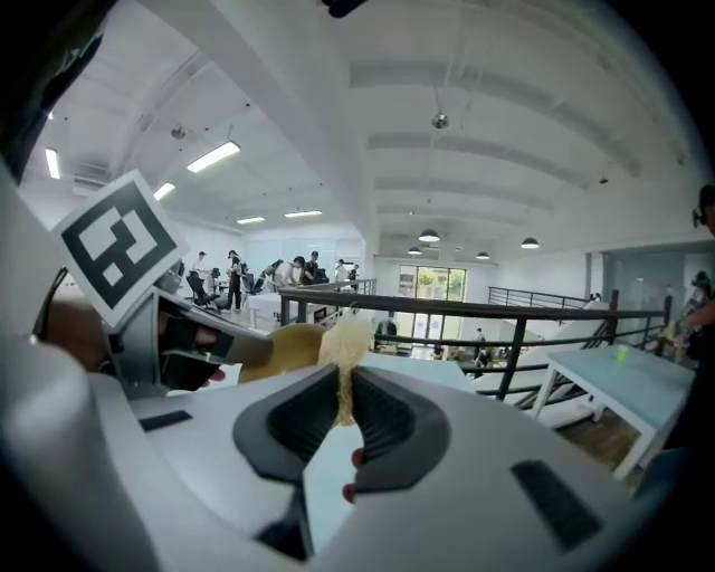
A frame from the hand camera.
### What's the additional depth of the spot at pixel column 322, row 247 compared with the spot at pixel column 390, row 171? [meters] Leave out the unit.
1.73

### Depth to the bowl seen at column 282, row 349, please. [meters] Leave out the unit.
0.16

### So how far away from us is the spot at pixel column 459, row 378 in this picture? [meters] Leave out the unit.
0.54

### camera to the spot at pixel column 302, row 346 distance pls
[meters] Leave out the unit.
0.16

### dist the spot at pixel column 302, row 346 to the bowl seen at column 282, row 349? [meters] Leave out the unit.
0.02

### What's farther from the viewpoint: the spot at pixel column 258, row 360 or the spot at pixel column 428, row 141?
spot at pixel column 428, row 141

### How far is the spot at pixel column 273, row 136 from me, looking through this camera? [meters] Leave out the unit.
2.30

### Distance from the spot at pixel column 390, row 171 to the spot at pixel column 258, row 360? [meters] Leave out the unit.
4.46

